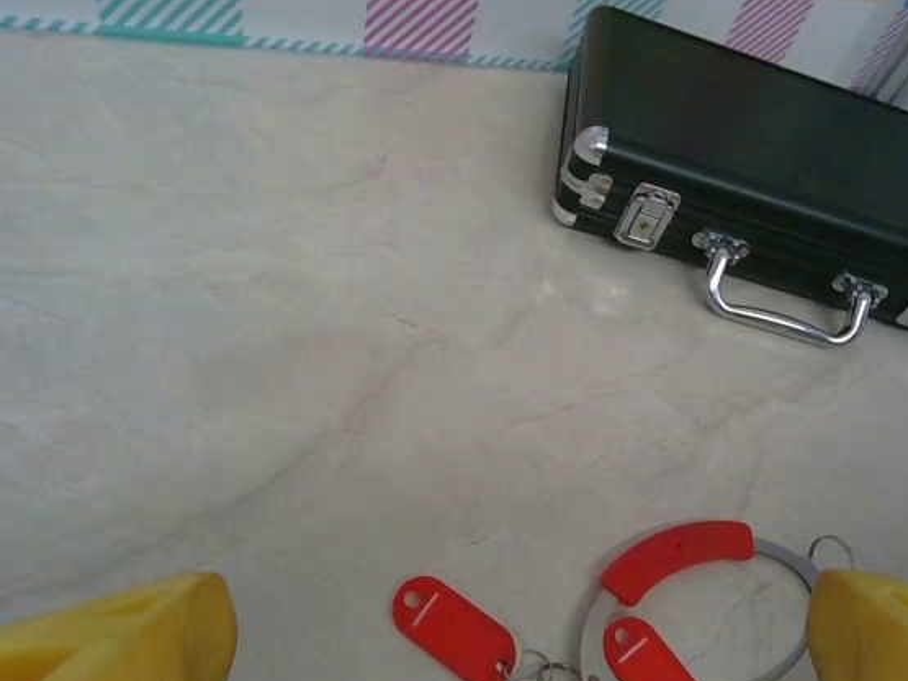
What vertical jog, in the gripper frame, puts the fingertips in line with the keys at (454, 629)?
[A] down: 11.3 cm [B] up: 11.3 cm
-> A
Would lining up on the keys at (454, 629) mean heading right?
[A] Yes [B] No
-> B
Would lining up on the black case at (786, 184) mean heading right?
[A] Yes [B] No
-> A
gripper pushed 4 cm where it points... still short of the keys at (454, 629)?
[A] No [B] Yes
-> B
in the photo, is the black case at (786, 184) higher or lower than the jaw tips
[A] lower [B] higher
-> B
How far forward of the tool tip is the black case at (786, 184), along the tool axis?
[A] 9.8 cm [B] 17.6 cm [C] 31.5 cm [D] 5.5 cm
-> C
